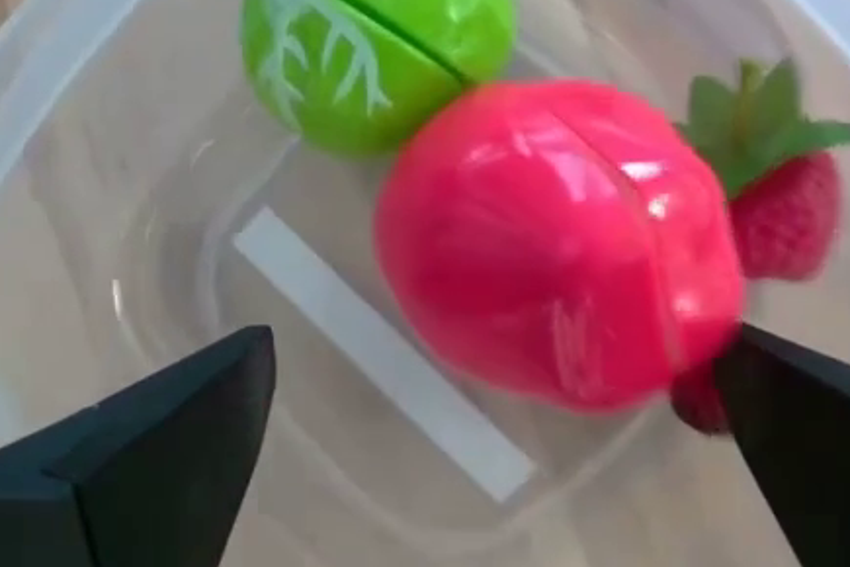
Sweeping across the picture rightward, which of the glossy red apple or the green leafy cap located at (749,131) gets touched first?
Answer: the glossy red apple
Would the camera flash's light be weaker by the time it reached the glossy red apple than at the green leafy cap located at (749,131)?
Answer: no
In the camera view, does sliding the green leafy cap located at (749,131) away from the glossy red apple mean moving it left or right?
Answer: right
